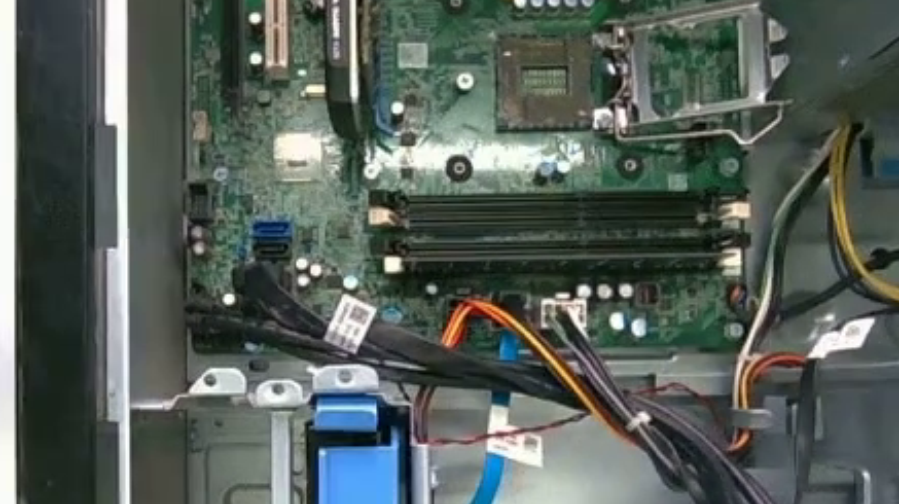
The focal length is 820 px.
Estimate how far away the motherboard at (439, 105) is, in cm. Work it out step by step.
Actual size: about 23.6 cm
Endpoints: (192, 104), (748, 108)
Size in the image = sqrt((748 - 192)^2 + (108 - 104)^2) = 556 px
Depth = focal length * actual size / size in the image = 820 * 23.6 / 556 = 34.8 cm
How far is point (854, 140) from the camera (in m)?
0.34
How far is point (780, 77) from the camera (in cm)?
32.9
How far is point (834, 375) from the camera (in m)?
0.28
